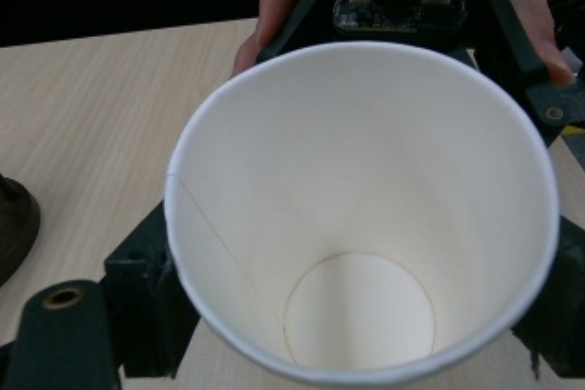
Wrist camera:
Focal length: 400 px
(1) the white paper cup at pixel <362, 213> broader than 1.3 inches
Solution: Yep.
